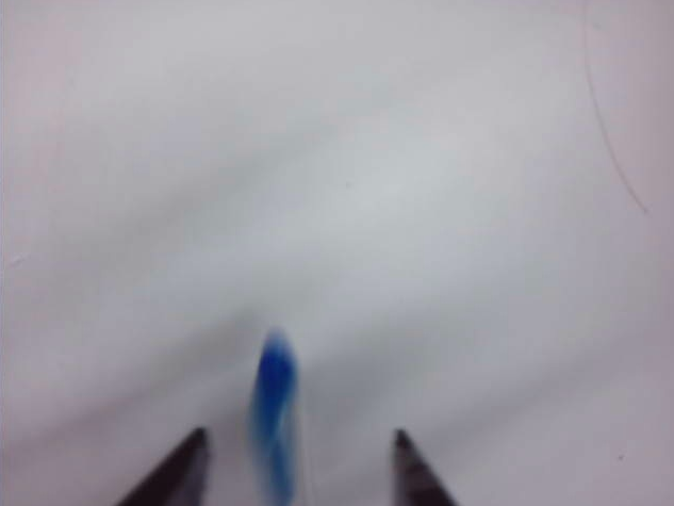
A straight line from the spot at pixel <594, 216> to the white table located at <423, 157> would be 0.060 m long.
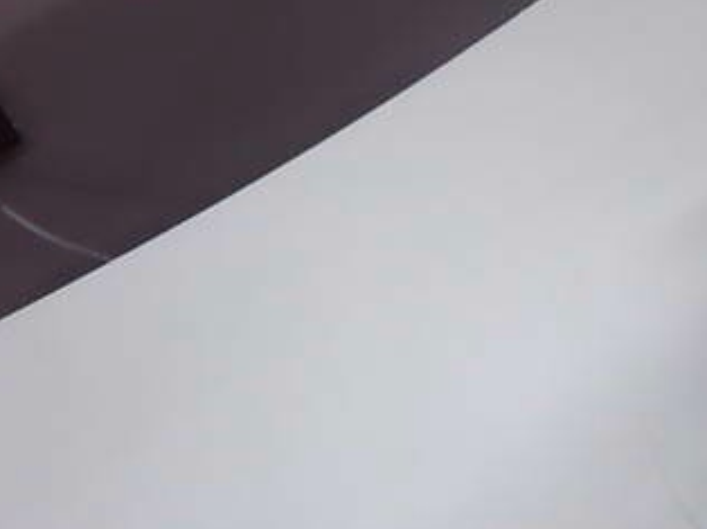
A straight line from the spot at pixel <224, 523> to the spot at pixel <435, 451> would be 0.078 m long.
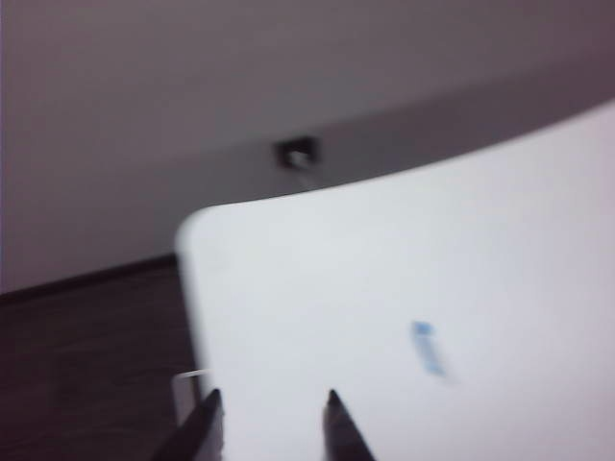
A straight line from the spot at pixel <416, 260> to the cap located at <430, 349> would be 0.103 m long.
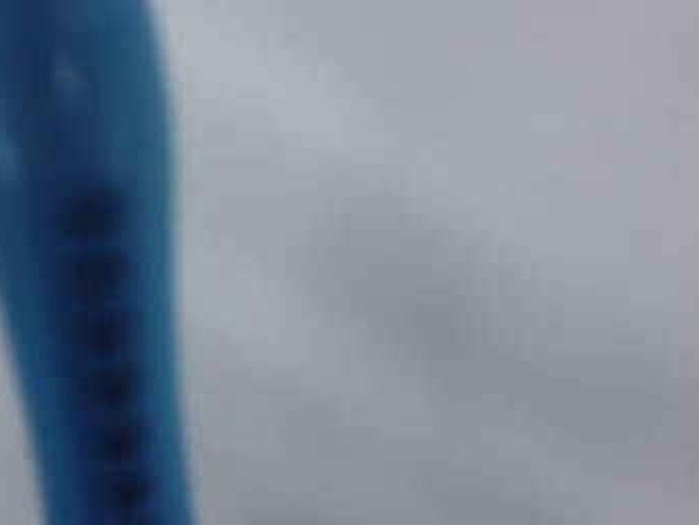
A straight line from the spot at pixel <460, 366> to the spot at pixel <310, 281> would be 0.025 m long.
